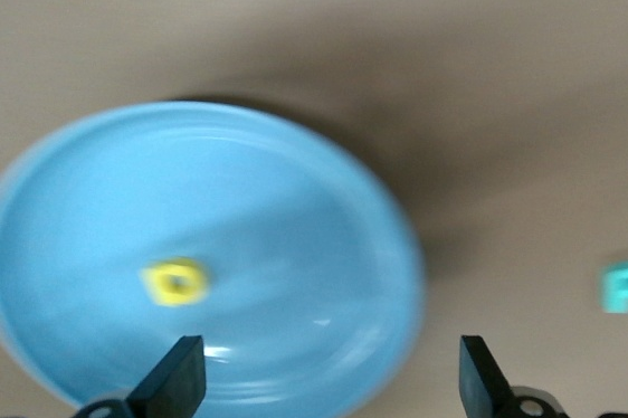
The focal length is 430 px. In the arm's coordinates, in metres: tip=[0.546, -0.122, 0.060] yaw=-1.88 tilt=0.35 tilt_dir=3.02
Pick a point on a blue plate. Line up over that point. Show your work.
Blue plate: at (304, 249)
Where the gripper would land: (331, 257)
Gap right in the image: about -0.014 m
Gap up in the image: about 0.005 m
Image right, in the arm's axes = (cos(yaw), sin(yaw)) = (cos(-1.88), sin(-1.88)) = (-0.304, -0.953)
Image up, in the arm's axes = (-sin(yaw), cos(yaw)) = (0.953, -0.304)
Move = gap right * image right + gap up * image up = -0.014 * (-0.304, -0.953) + 0.005 * (0.953, -0.304) = (0.009, 0.012) m
Target = tip + move = (0.546, -0.122) + (0.009, 0.012) = (0.555, -0.110) m
Length of the move = sqrt(0.009^2 + 0.012^2) = 0.015 m
Already lined up (within 0.02 m)? 0.015 < 0.02, so yes
